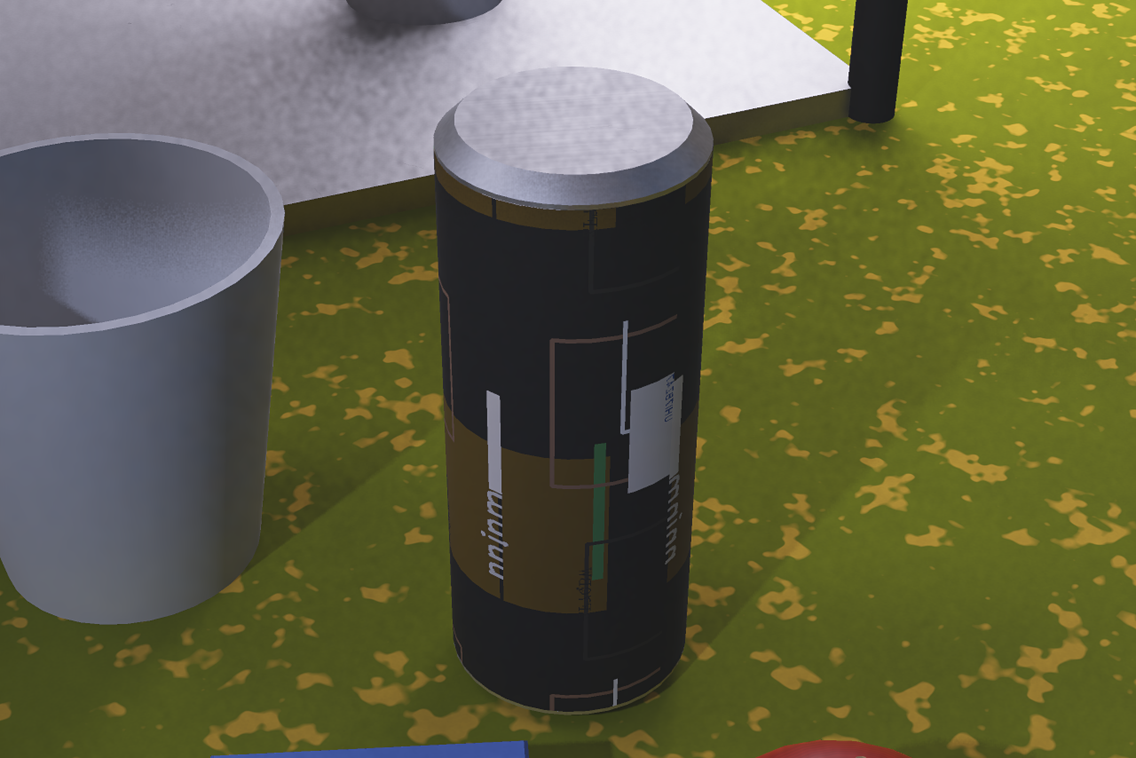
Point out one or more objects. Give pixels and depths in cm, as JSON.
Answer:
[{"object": "can", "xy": [571, 379], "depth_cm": 34.7}]

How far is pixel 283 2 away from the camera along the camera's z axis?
0.696m

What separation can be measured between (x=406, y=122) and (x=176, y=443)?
0.243 meters

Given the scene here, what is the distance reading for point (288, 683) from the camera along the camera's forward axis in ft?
1.347

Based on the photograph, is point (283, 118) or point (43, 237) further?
point (283, 118)

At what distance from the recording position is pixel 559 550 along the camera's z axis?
0.371 metres

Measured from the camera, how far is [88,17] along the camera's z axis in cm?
68.3

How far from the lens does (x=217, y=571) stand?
0.431 metres

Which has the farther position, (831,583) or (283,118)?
(283,118)

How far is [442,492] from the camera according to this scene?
46.8cm

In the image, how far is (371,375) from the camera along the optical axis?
20.09 inches

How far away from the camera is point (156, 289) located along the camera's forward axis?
45.1 centimetres

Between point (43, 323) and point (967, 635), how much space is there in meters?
0.233

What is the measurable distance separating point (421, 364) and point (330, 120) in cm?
13.5

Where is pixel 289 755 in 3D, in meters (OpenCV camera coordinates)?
(-0.054, 0.073, 0.356)

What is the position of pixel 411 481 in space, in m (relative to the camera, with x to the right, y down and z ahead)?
(-0.040, 0.026, 0.471)

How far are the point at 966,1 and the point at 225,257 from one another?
39.5 centimetres
